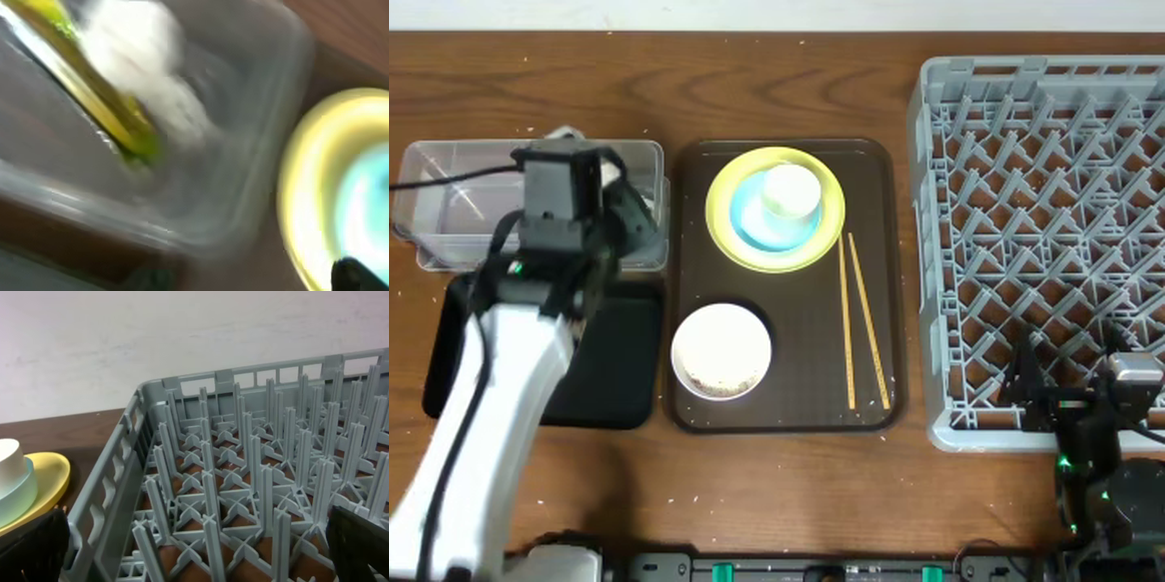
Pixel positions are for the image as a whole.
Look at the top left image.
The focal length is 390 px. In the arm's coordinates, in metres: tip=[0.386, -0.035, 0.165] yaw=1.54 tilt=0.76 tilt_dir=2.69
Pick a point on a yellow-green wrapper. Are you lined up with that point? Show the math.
Yellow-green wrapper: pixel (71, 66)
Where the gripper would land if it went straight down: (147, 246)
Error right in the image ≈ -0.053 m
Error up in the image ≈ 0.101 m
Image right, in the arm's axes = (cos(yaw), sin(yaw)) = (cos(1.54), sin(1.54)) = (0.031, 1.000)
Image up, in the arm's axes = (-sin(yaw), cos(yaw)) = (-1.000, 0.031)
Move = error right × image right + error up × image up = -0.053 × (0.031, 1.000) + 0.101 × (-1.000, 0.031) = (-0.103, -0.050) m
New position = tip + move = (0.386, -0.035) + (-0.103, -0.050) = (0.283, -0.085) m
Distance to move = √((-0.103)² + (-0.050)²) = 0.114 m
Lined up (within 0.02 m)? 0.114 ≥ 0.02, so no
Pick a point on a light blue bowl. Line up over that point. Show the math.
Light blue bowl: pixel (388, 206)
Where the gripper would land if it went straight down: (147, 246)
Error right in the image ≈ 0.170 m
Error up in the image ≈ 0.029 m
Image right, in the arm's axes = (cos(yaw), sin(yaw)) = (cos(1.54), sin(1.54)) = (0.031, 1.000)
Image up, in the arm's axes = (-sin(yaw), cos(yaw)) = (-1.000, 0.031)
Move = error right × image right + error up × image up = 0.170 × (0.031, 1.000) + 0.029 × (-1.000, 0.031) = (-0.024, 0.171) m
New position = tip + move = (0.386, -0.035) + (-0.024, 0.171) = (0.362, 0.136) m
Distance to move = √((-0.024)² + 0.171²) = 0.173 m
Already lined up (within 0.02 m)? 0.173 ≥ 0.02, so no
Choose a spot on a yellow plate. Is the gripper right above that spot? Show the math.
Yellow plate: pixel (311, 183)
Where the gripper would land if it went straight down: (147, 246)
Error right in the image ≈ 0.120 m
Error up in the image ≈ 0.047 m
Image right, in the arm's axes = (cos(yaw), sin(yaw)) = (cos(1.54), sin(1.54)) = (0.031, 1.000)
Image up, in the arm's axes = (-sin(yaw), cos(yaw)) = (-1.000, 0.031)
Move = error right × image right + error up × image up = 0.120 × (0.031, 1.000) + 0.047 × (-1.000, 0.031) = (-0.043, 0.121) m
New position = tip + move = (0.386, -0.035) + (-0.043, 0.121) = (0.343, 0.086) m
Distance to move = √((-0.043)² + 0.121²) = 0.128 m
Lined up (within 0.02 m)? 0.128 ≥ 0.02, so no
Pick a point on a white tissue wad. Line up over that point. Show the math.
White tissue wad: pixel (142, 37)
Where the gripper would land if it went straight down: (147, 246)
Error right in the image ≈ -0.017 m
Error up in the image ≈ 0.123 m
Image right, in the arm's axes = (cos(yaw), sin(yaw)) = (cos(1.54), sin(1.54)) = (0.031, 1.000)
Image up, in the arm's axes = (-sin(yaw), cos(yaw)) = (-1.000, 0.031)
Move = error right × image right + error up × image up = -0.017 × (0.031, 1.000) + 0.123 × (-1.000, 0.031) = (-0.124, -0.013) m
New position = tip + move = (0.386, -0.035) + (-0.124, -0.013) = (0.262, -0.048) m
Distance to move = √((-0.124)² + (-0.013)²) = 0.125 m
Already lined up (within 0.02 m)? 0.125 ≥ 0.02, so no
